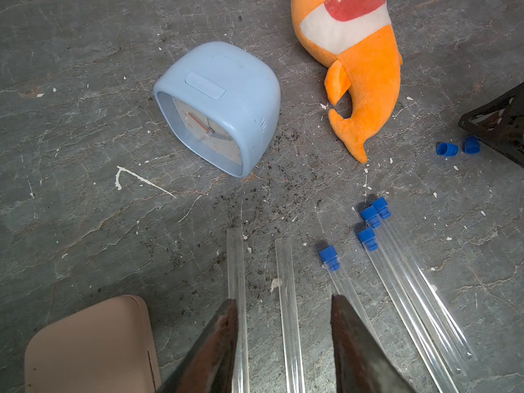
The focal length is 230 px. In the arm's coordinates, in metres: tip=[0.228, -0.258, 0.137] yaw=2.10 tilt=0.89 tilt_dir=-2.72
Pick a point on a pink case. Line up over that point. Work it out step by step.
Pink case: pixel (89, 345)
Going straight down, the gripper lands at: (266, 300)
Offset right in the image: about -0.126 m
Offset up in the image: about -0.025 m
Image right, in the arm's axes = (cos(yaw), sin(yaw)) = (cos(2.10), sin(2.10)) = (-0.505, 0.863)
Image up, in the arm's axes = (-sin(yaw), cos(yaw)) = (-0.863, -0.505)
Move = offset right * image right + offset up * image up = -0.126 * (-0.505, 0.863) + (-0.025) * (-0.863, -0.505) = (0.085, -0.096) m
New position = tip + move = (0.228, -0.258) + (0.085, -0.096) = (0.313, -0.354) m
Distance to move = sqrt(0.085^2 + (-0.096)^2) = 0.128 m
Lined up to begin with (within 0.02 m)? 0.128 >= 0.02, so no
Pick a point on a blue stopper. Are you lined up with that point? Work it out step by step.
Blue stopper: pixel (368, 236)
Going straight down, the gripper lands at: (266, 300)
Offset right in the image: about 0.099 m
Offset up in the image: about 0.054 m
Image right, in the arm's axes = (cos(yaw), sin(yaw)) = (cos(2.10), sin(2.10)) = (-0.505, 0.863)
Image up, in the arm's axes = (-sin(yaw), cos(yaw)) = (-0.863, -0.505)
Move = offset right * image right + offset up * image up = 0.099 * (-0.505, 0.863) + 0.054 * (-0.863, -0.505) = (-0.097, 0.058) m
New position = tip + move = (0.228, -0.258) + (-0.097, 0.058) = (0.131, -0.200) m
Distance to move = sqrt((-0.097)^2 + 0.058^2) = 0.113 m
Lined up (within 0.02 m)? 0.113 >= 0.02, so no
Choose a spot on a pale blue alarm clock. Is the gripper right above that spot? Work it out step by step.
Pale blue alarm clock: pixel (220, 106)
Going straight down, the gripper lands at: (266, 300)
Offset right in the image: about -0.043 m
Offset up in the image: about 0.121 m
Image right, in the arm's axes = (cos(yaw), sin(yaw)) = (cos(2.10), sin(2.10)) = (-0.505, 0.863)
Image up, in the arm's axes = (-sin(yaw), cos(yaw)) = (-0.863, -0.505)
Move = offset right * image right + offset up * image up = -0.043 * (-0.505, 0.863) + 0.121 * (-0.863, -0.505) = (-0.083, -0.098) m
New position = tip + move = (0.228, -0.258) + (-0.083, -0.098) = (0.145, -0.356) m
Distance to move = sqrt((-0.083)^2 + (-0.098)^2) = 0.128 m
Lined up (within 0.02 m)? 0.128 >= 0.02, so no
